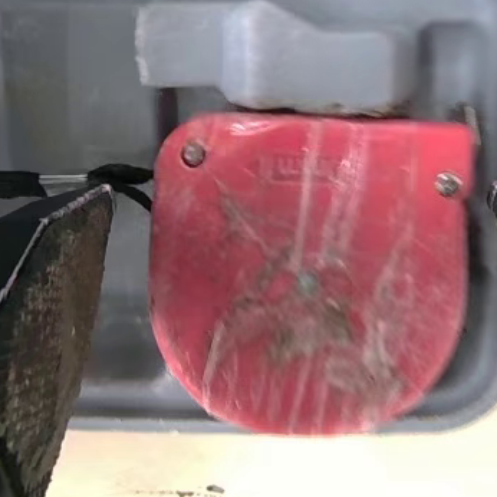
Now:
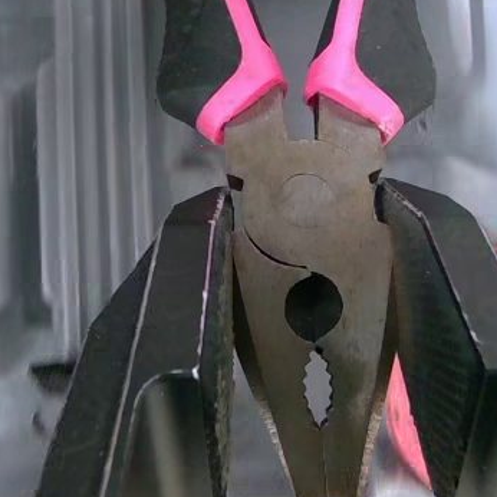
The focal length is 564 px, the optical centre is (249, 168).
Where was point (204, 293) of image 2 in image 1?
on the gripper
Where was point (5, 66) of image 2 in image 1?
out of view
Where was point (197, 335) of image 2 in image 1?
on the gripper
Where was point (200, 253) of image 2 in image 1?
on the gripper
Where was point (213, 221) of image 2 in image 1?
on the gripper
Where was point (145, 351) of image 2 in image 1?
on the gripper
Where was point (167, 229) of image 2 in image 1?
on the gripper
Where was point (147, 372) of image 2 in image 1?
on the gripper
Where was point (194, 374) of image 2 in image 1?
on the gripper
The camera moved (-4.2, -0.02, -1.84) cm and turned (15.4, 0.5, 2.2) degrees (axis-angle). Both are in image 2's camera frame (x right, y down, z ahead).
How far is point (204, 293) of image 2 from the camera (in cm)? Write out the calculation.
In image 1: it moves with the camera, so can't triangulate
Depth ≈ 6.5 cm
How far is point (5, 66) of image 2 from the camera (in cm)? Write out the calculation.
In image 1: out of view, so can't triangulate
Depth ≈ 12.4 cm
